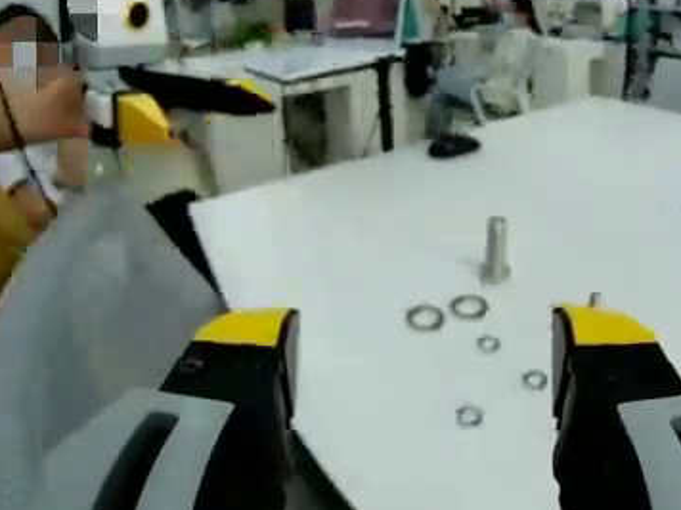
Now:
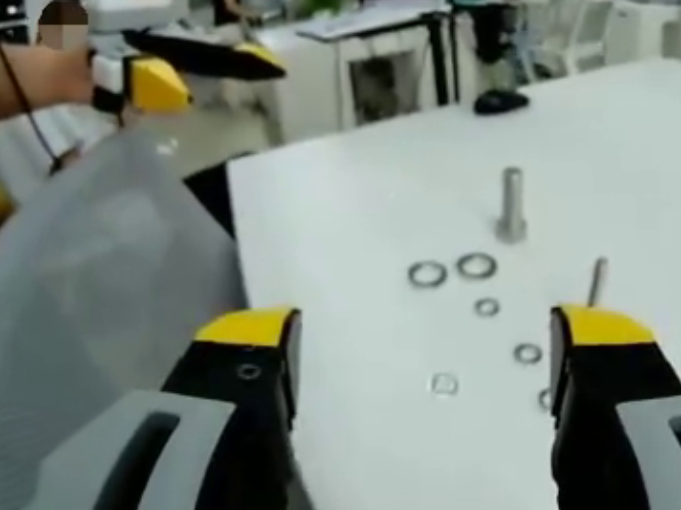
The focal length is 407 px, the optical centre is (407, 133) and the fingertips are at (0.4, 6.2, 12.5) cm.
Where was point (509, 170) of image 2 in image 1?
[493, 220]
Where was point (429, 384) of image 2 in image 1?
[444, 418]
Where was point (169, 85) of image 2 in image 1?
[151, 119]
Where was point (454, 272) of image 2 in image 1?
[449, 313]
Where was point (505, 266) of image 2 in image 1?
[495, 305]
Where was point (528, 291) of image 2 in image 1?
[521, 326]
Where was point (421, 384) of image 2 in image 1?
[434, 420]
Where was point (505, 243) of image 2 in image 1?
[491, 285]
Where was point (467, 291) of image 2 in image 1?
[465, 330]
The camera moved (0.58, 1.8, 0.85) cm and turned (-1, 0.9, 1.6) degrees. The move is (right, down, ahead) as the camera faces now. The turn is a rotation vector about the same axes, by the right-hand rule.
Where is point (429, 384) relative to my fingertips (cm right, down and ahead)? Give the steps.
Match in image 1: (444, 418)
Lens distortion: too large to triangulate
Depth ≈ 21.9 cm
Right of the camera ≈ 1.4 cm
Down from the camera ≈ 15.8 cm
Offset = (right, down, depth) − fingertips = (1.4, 15.8, 21.9) − (0.4, 6.2, 12.5) = (1.0, 9.6, 9.4) cm
Between the fingers? no
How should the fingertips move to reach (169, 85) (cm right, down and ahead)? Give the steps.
Match in image 1: (151, 119)
Lens distortion: too large to triangulate
Depth ≈ 18.7 cm
Right of the camera ≈ -12.5 cm
Down from the camera ≈ -2.5 cm
Offset = (right, down, depth) − fingertips = (-12.5, -2.5, 18.7) − (0.4, 6.2, 12.5) = (-12.9, -8.7, 6.2) cm
Between the fingers? no
